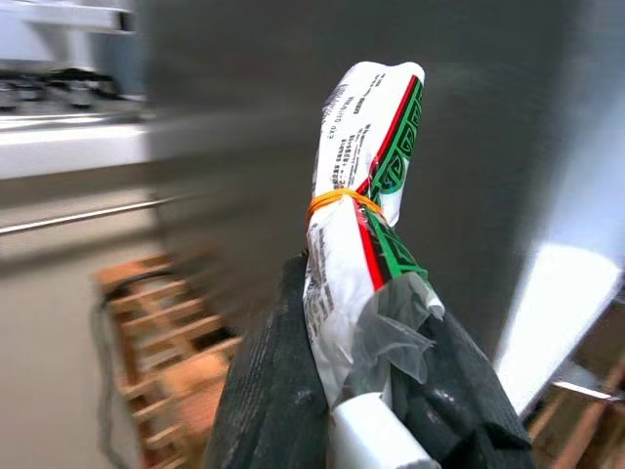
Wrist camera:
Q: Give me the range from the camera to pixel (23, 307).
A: Maybe 459 millimeters.
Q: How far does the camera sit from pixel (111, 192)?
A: It's about 474 millimeters away.
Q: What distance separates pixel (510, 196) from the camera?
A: 158 millimeters.
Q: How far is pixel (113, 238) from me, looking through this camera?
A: Close to 496 millimeters.
